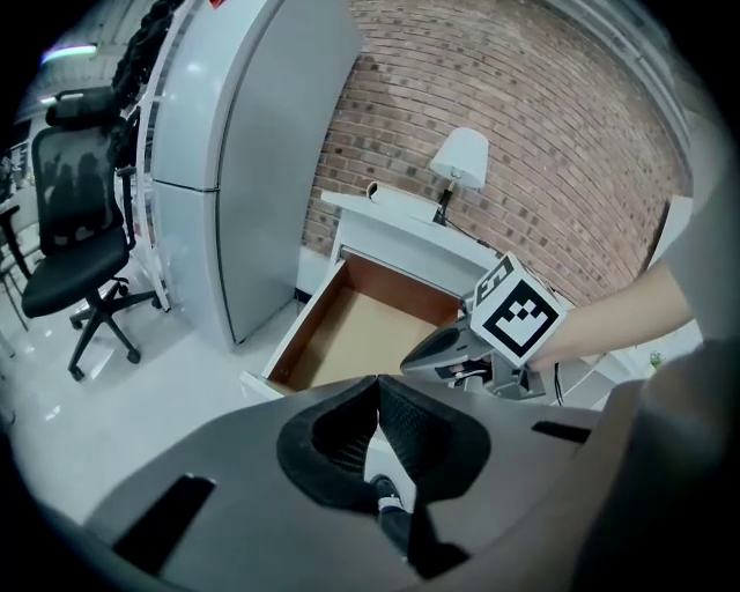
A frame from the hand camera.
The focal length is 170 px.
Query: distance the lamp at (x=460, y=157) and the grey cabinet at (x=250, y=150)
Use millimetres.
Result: 661
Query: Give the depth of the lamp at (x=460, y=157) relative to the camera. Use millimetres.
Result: 456
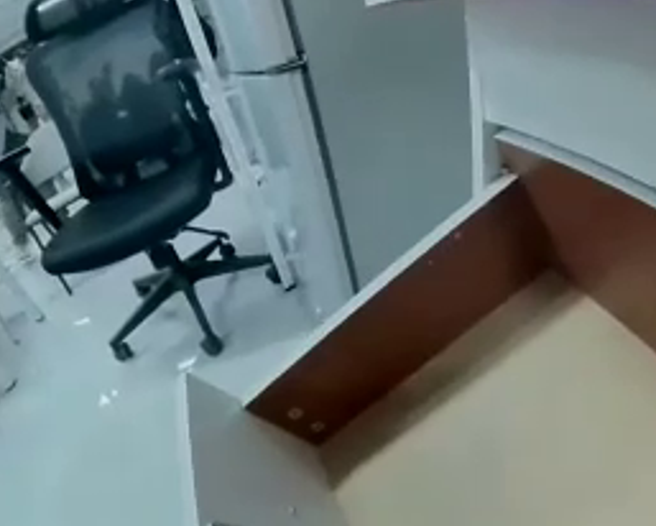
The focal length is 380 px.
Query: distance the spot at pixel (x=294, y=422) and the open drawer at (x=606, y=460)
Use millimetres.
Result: 247
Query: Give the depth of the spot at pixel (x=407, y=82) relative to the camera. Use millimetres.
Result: 635
